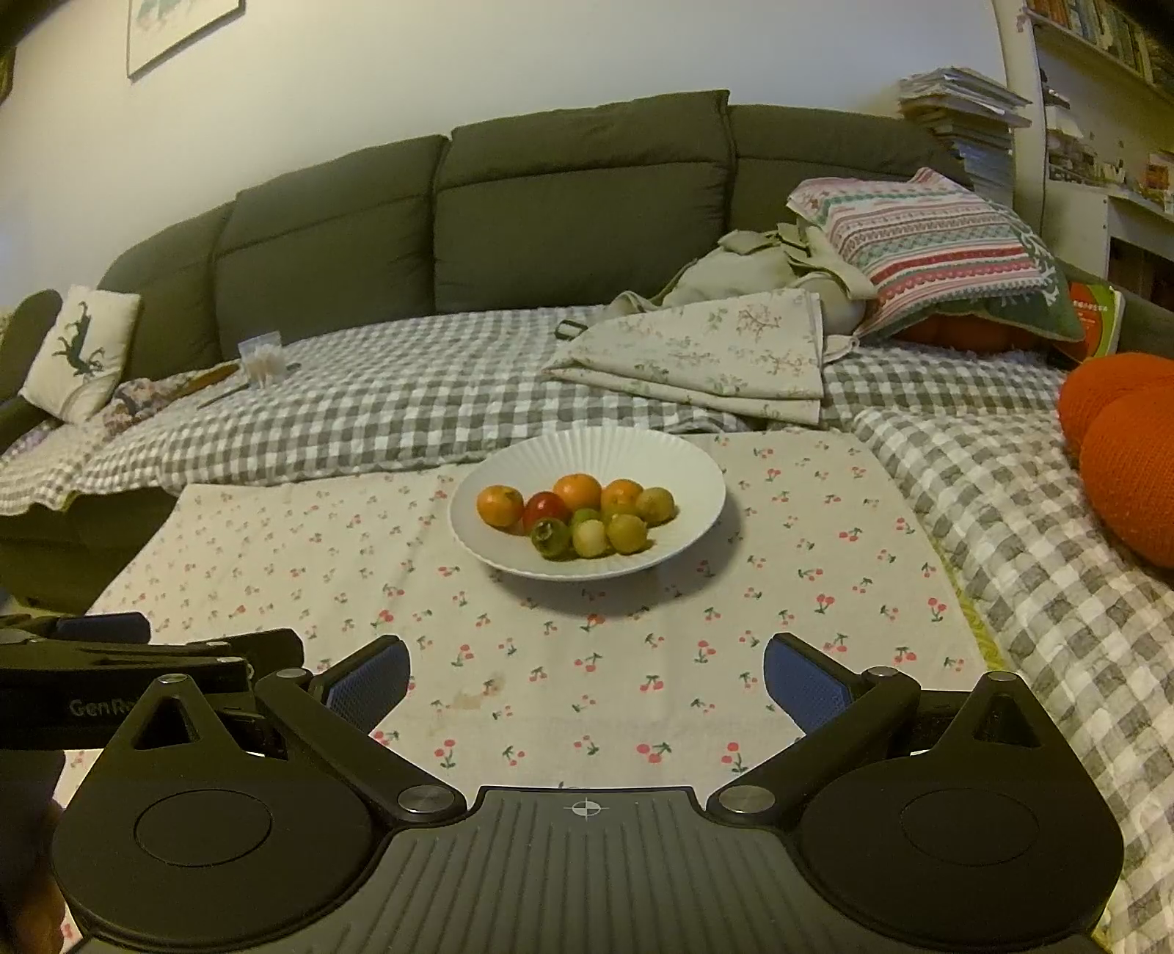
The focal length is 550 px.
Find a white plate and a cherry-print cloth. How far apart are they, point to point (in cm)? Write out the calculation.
White plate: pixel (654, 459), depth ≈ 47.5 cm
Cherry-print cloth: pixel (633, 680), depth ≈ 31.2 cm
Difference across the image ≈ 14.8 cm
Depth difference = 47.5 − 31.2 = 16.3 cm
Straight-line distance = √(difference across the image² + depth difference²) = √(14.8² + 16.3²) = 22.0 cm
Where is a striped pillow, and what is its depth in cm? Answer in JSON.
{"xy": [931, 243], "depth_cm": 54.5}
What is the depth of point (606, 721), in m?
0.289
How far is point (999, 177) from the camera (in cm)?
80.7
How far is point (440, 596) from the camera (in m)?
0.398
